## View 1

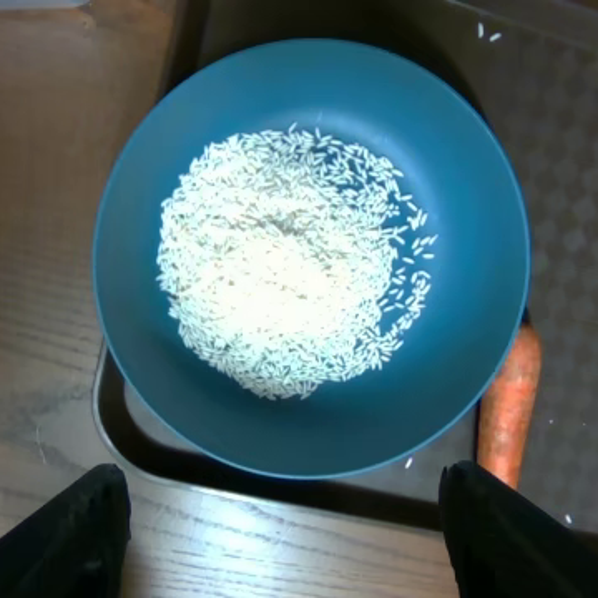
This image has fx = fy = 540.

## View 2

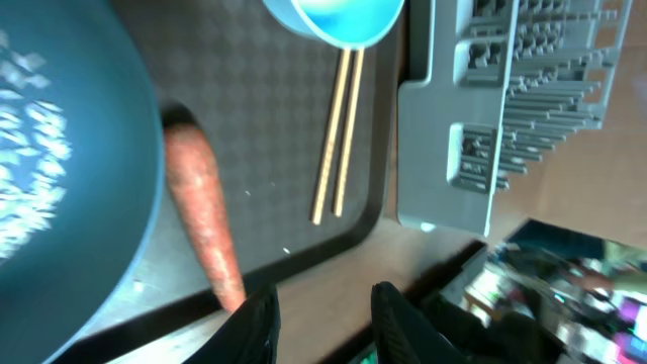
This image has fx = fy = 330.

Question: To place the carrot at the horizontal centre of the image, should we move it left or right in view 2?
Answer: Right.

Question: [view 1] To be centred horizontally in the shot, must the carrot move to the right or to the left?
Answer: Left.

